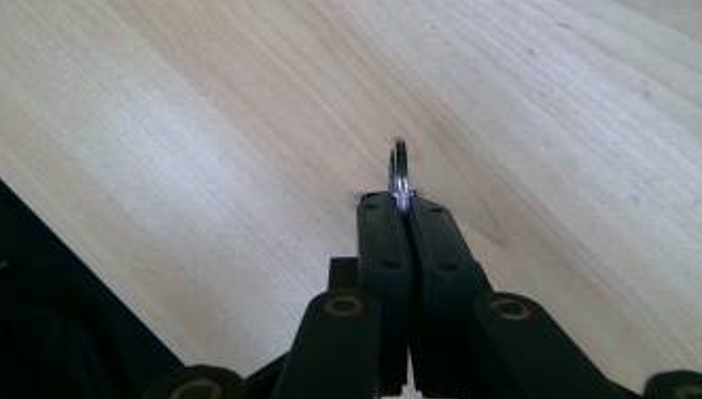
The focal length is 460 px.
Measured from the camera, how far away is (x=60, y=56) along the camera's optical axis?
8.23 inches

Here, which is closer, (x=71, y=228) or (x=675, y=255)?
(x=675, y=255)

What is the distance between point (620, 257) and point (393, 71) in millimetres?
117

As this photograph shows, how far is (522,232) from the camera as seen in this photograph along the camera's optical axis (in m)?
0.18

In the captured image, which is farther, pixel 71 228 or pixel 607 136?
pixel 71 228

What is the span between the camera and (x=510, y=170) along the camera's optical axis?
18.4 centimetres

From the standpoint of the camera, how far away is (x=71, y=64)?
20.8 cm

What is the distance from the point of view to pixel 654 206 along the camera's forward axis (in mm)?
177

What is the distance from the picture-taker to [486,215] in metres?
0.18

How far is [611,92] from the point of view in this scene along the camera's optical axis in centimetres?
17.9

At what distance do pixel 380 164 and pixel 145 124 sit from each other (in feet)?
0.34

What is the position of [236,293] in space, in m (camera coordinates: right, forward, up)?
(-0.049, 0.197, -0.040)

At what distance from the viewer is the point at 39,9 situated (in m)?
0.21

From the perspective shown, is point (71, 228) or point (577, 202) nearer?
point (577, 202)

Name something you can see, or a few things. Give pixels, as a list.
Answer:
- thin metal key ring (397, 166)

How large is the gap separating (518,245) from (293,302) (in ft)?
0.31

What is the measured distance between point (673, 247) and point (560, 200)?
0.05 meters

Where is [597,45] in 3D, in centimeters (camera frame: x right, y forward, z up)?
(9.7, 18.0, 6.0)
